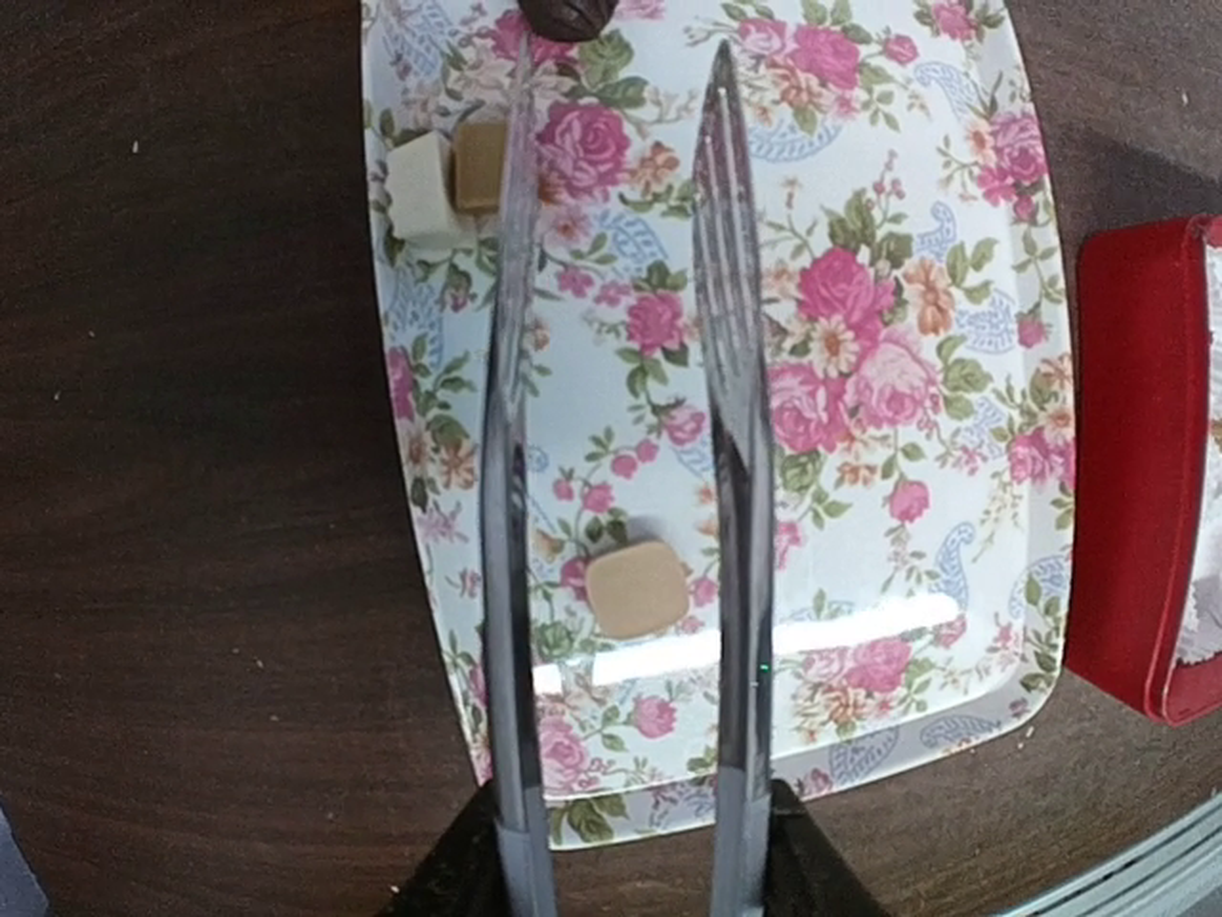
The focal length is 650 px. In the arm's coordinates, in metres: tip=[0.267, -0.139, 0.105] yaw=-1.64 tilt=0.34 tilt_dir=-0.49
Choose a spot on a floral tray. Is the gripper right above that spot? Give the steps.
Floral tray: at (923, 373)
Spot straight below the gripper: (591, 631)
Offset right in the image ≈ 0.105 m
Offset up in the image ≈ 0.074 m
Image right, in the arm's axes = (cos(yaw), sin(yaw)) = (cos(-1.64), sin(-1.64)) = (-0.069, -0.998)
Image up, in the arm's axes = (-sin(yaw), cos(yaw)) = (0.998, -0.069)
Move = offset right * image right + offset up * image up = 0.105 * (-0.069, -0.998) + 0.074 * (0.998, -0.069) = (0.067, -0.110) m
Goal = tip + move = (0.267, -0.139) + (0.067, -0.110) = (0.334, -0.249) m
Distance to move = sqrt(0.067^2 + (-0.110)^2) = 0.129 m
Lined up (within 0.02 m)? 0.129 >= 0.02, so no
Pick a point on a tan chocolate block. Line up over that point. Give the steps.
Tan chocolate block: at (634, 583)
Spot straight below the gripper: (591, 631)
Offset right in the image ≈ 0.012 m
Offset up in the image ≈ 0.014 m
Image right, in the arm's axes = (cos(yaw), sin(yaw)) = (cos(-1.64), sin(-1.64)) = (-0.069, -0.998)
Image up, in the arm's axes = (-sin(yaw), cos(yaw)) = (0.998, -0.069)
Move = offset right * image right + offset up * image up = 0.012 * (-0.069, -0.998) + 0.014 * (0.998, -0.069) = (0.013, -0.013) m
Goal = tip + move = (0.267, -0.139) + (0.013, -0.013) = (0.280, -0.152) m
Distance to move = sqrt(0.013^2 + (-0.013)^2) = 0.018 m
Lined up before moving (within 0.02 m)? 0.018 < 0.02, so yes
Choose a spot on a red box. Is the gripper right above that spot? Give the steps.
Red box: at (1142, 287)
Spot straight below the gripper: (591, 631)
Offset right in the image ≈ 0.185 m
Offset up in the image ≈ 0.109 m
Image right, in the arm's axes = (cos(yaw), sin(yaw)) = (cos(-1.64), sin(-1.64)) = (-0.069, -0.998)
Image up, in the arm's axes = (-sin(yaw), cos(yaw)) = (0.998, -0.069)
Move = offset right * image right + offset up * image up = 0.185 * (-0.069, -0.998) + 0.109 * (0.998, -0.069) = (0.096, -0.192) m
Goal = tip + move = (0.267, -0.139) + (0.096, -0.192) = (0.363, -0.331) m
Distance to move = sqrt(0.096^2 + (-0.192)^2) = 0.215 m
Lined up (within 0.02 m)? 0.215 >= 0.02, so no
